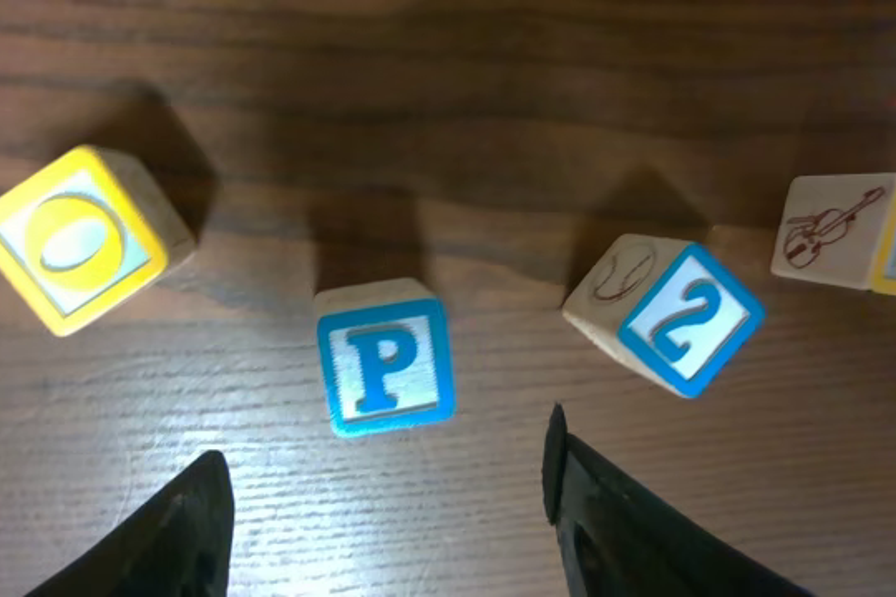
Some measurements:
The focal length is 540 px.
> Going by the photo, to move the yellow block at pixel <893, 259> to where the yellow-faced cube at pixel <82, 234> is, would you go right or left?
left
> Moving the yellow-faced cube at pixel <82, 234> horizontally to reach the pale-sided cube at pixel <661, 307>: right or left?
right
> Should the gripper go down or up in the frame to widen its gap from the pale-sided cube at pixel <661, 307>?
down
